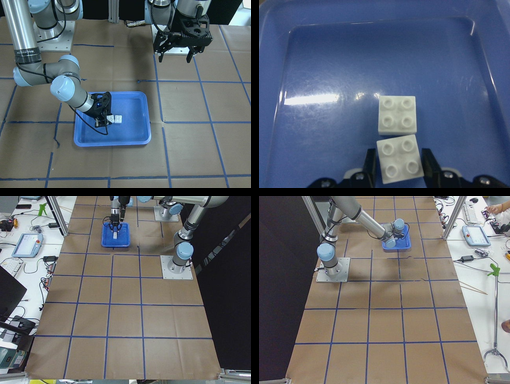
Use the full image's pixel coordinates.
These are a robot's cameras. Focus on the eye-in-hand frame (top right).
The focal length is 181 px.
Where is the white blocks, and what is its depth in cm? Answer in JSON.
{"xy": [397, 122], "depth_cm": 15.0}
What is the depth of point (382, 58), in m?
0.196
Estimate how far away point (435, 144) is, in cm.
16.2
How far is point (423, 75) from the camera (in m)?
0.188
